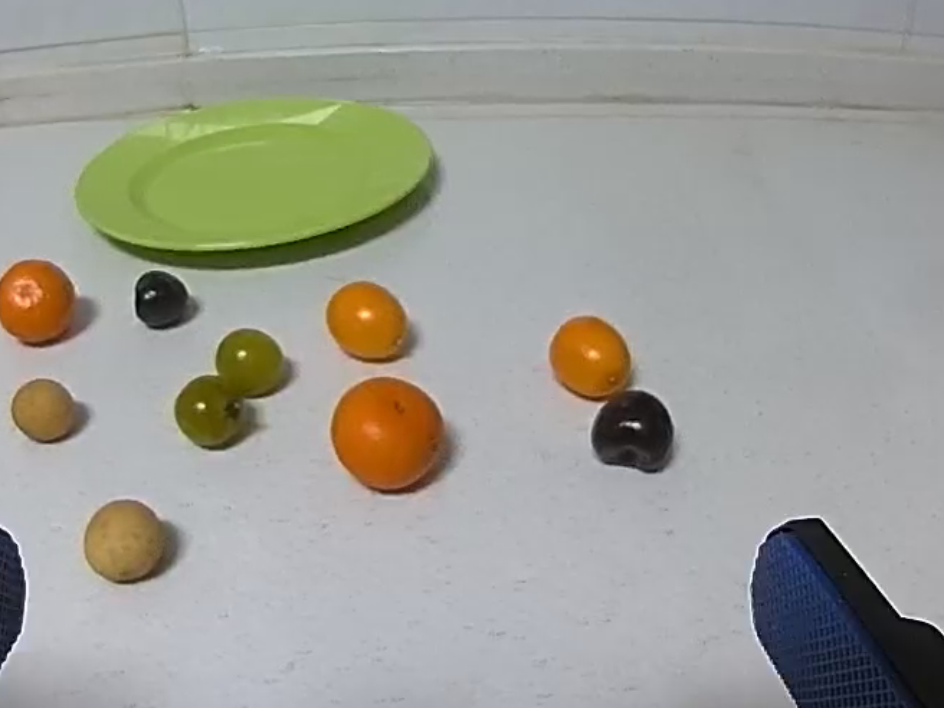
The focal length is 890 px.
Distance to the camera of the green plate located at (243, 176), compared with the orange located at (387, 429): farther.
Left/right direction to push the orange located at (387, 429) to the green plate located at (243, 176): left.
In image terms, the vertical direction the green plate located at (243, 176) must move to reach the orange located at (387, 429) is down.
